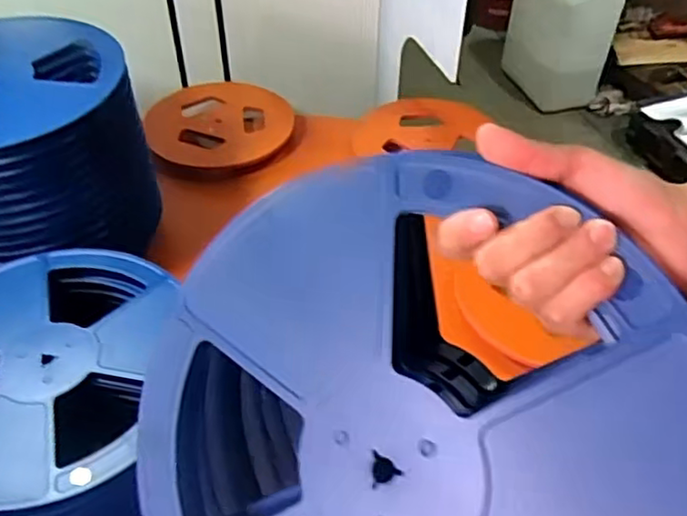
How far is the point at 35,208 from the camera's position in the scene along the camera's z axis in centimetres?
80.7

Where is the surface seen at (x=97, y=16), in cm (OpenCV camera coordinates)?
(-42.9, -42.1, 117.7)

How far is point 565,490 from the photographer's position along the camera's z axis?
1.019 ft

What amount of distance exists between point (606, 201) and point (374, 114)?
931mm

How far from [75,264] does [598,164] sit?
63.1 cm

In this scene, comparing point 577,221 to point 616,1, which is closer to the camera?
point 577,221

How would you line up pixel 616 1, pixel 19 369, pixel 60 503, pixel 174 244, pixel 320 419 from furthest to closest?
pixel 616 1, pixel 174 244, pixel 19 369, pixel 60 503, pixel 320 419

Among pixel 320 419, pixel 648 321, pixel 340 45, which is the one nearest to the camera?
pixel 648 321

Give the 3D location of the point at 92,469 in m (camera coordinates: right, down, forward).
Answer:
(-0.228, 0.192, 0.612)

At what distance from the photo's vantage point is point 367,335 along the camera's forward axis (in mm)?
360

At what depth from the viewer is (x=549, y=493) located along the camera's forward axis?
0.313m

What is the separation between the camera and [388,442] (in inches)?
13.70

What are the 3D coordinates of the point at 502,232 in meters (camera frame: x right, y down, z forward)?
(0.076, -0.012, 0.323)

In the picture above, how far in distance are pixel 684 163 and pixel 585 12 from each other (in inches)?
19.62

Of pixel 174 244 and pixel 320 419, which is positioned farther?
pixel 174 244

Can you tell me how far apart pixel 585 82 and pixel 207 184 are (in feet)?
4.520

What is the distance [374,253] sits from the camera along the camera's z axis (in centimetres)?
36.3

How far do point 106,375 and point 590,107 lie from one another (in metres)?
1.782

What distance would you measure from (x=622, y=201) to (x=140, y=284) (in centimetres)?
58.8

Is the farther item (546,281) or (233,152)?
(233,152)

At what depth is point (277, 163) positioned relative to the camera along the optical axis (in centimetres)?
114.7

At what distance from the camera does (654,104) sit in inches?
72.98

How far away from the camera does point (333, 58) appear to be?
54.98 inches
